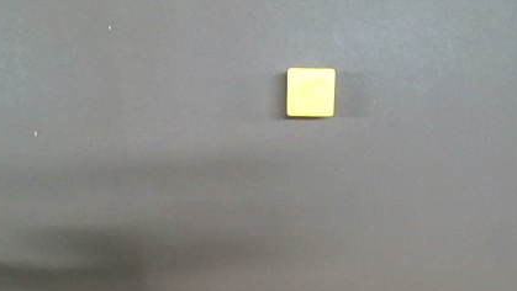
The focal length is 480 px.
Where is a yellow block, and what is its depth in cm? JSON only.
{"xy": [311, 85], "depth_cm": 51.1}
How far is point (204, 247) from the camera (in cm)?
60.5
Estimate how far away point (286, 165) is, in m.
0.58
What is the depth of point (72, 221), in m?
0.60
